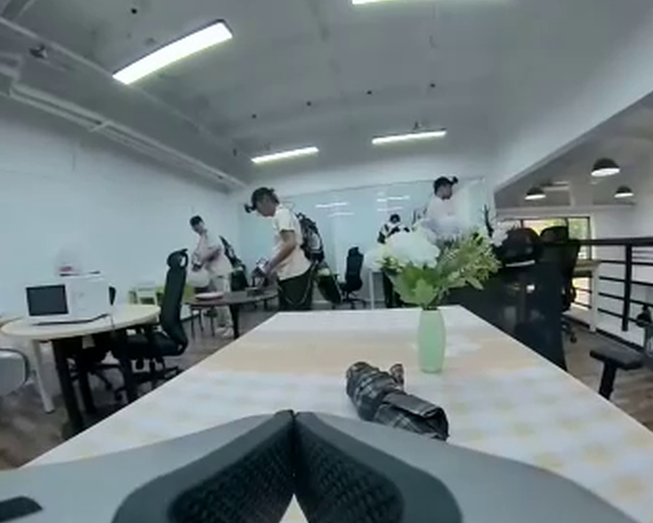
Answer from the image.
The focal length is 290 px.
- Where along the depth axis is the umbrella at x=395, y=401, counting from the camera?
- About 354mm.
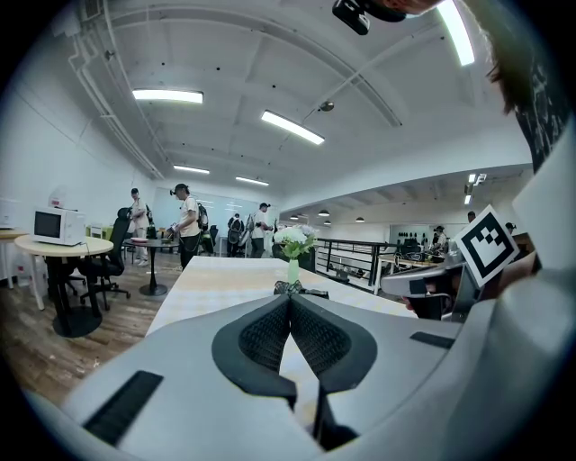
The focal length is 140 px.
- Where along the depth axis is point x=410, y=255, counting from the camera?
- About 2003mm.
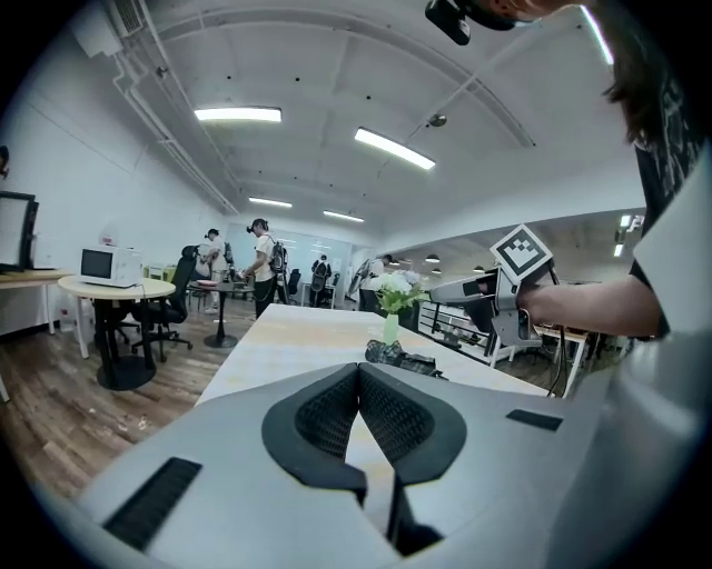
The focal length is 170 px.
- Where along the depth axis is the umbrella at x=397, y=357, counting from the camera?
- About 427mm.
